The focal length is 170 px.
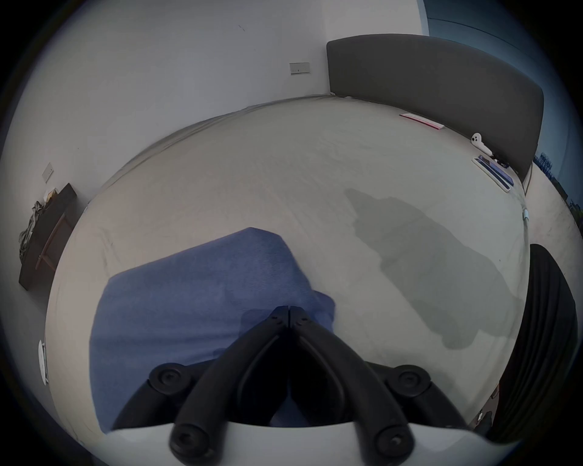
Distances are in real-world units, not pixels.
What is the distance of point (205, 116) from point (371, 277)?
51.59 inches

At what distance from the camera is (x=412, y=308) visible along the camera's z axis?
0.394ft

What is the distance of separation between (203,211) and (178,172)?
0.832 feet

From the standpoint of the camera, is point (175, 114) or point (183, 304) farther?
point (175, 114)

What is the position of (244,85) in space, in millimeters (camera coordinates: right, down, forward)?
(-329, -1029, 870)

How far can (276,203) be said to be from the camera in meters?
0.232

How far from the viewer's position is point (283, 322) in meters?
0.086

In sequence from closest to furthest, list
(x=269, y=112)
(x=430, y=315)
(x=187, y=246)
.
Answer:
(x=430, y=315) → (x=187, y=246) → (x=269, y=112)

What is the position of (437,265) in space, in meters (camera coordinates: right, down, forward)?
(0.155, 0.034, 0.139)

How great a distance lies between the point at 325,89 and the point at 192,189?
58.65 inches

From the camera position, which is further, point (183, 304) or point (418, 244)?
point (418, 244)

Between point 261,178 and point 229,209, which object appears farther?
point 261,178

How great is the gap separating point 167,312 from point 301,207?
19.7cm

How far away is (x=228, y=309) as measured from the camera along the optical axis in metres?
0.132

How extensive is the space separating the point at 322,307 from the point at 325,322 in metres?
0.012

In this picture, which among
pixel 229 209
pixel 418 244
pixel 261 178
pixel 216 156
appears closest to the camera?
pixel 418 244

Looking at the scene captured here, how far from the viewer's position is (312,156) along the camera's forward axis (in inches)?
12.38

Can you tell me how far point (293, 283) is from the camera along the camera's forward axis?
0.134m

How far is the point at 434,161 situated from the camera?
283 mm

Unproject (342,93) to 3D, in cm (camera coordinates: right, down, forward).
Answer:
(39.5, -109.7, 101.8)

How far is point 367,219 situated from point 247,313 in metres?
0.164

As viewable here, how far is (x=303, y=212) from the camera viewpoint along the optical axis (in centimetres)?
21.4

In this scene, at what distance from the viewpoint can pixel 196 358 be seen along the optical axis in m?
0.110
